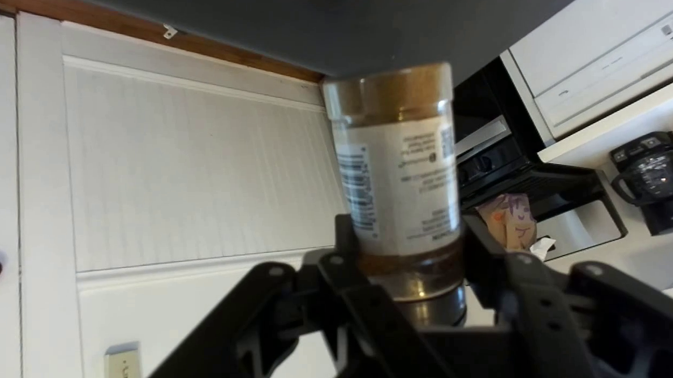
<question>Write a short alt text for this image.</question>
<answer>A robot-style gripper grasping a jar with a white label indoors.</answer>
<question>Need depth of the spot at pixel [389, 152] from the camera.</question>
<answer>0.4 ft</answer>
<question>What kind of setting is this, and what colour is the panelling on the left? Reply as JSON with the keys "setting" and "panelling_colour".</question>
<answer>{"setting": "indoors, apparently a kitchen", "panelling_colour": "white"}</answer>
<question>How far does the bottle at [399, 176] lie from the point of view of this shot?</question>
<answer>0.4 ft</answer>
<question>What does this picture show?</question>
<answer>A black gripper holds a labelled jar of brown contents in a room with white panelling, with a black appliance and other items on a white surface to the right.</answer>
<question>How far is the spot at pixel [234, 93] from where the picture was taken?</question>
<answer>5.6 ft</answer>
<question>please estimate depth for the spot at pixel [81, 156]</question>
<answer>3.9 ft</answer>
